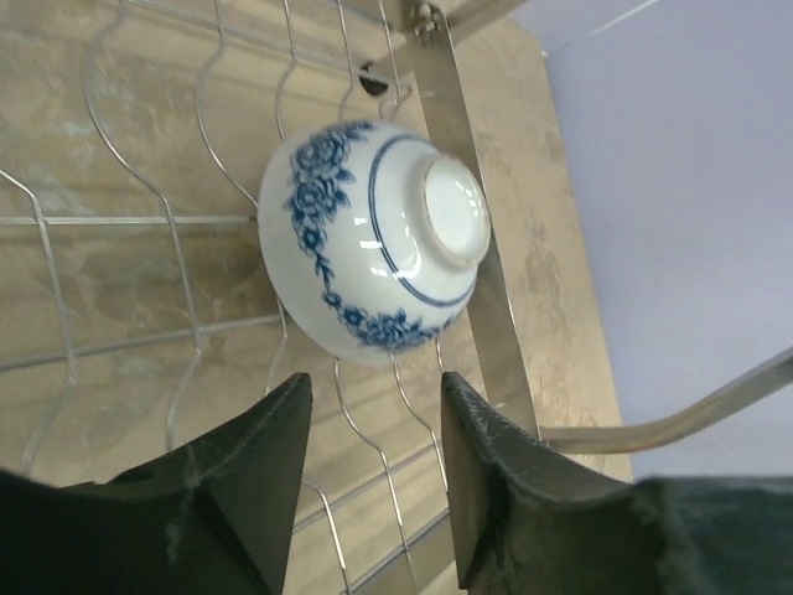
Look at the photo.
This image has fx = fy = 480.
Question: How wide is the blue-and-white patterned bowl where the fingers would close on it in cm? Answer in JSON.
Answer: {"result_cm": 9.7}

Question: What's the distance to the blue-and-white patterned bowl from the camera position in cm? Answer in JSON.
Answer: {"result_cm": 18.0}

